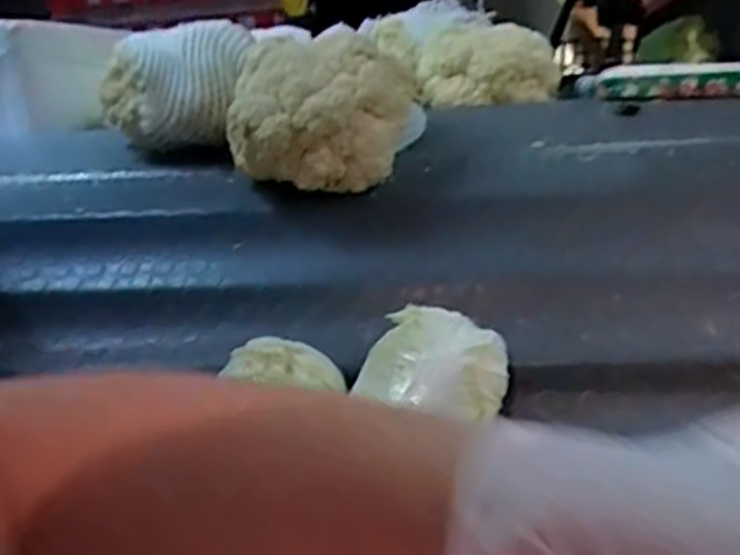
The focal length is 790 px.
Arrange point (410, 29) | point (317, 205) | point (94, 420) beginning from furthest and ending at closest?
point (410, 29) > point (317, 205) > point (94, 420)

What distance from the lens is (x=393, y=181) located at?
86.1 centimetres

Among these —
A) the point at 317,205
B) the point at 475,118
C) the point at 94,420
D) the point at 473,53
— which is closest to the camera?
the point at 94,420

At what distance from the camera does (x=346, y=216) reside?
85.7 centimetres

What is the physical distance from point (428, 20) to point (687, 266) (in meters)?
0.72

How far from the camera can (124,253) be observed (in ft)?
2.76

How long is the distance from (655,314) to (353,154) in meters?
0.33

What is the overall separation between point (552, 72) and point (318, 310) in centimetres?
51.9

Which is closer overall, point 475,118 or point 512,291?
point 512,291

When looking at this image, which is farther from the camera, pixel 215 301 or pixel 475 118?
pixel 475 118

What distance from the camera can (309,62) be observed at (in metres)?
0.83

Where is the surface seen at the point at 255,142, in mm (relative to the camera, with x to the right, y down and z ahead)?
(-118, -139, 811)

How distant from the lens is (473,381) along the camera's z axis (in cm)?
63.1

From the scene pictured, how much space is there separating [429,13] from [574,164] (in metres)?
0.55

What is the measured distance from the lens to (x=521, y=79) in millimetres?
1069

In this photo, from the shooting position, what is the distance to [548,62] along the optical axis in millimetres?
1087

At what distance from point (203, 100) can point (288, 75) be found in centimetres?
15.3

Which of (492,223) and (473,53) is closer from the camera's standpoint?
(492,223)

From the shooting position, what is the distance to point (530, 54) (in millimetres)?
1068

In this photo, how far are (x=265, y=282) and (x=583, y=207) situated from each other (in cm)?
33.0

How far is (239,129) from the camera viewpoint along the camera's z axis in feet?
2.70

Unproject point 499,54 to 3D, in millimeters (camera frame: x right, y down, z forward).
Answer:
(171, -296, 1055)

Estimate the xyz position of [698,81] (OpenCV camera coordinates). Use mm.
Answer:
(400, -239, 972)
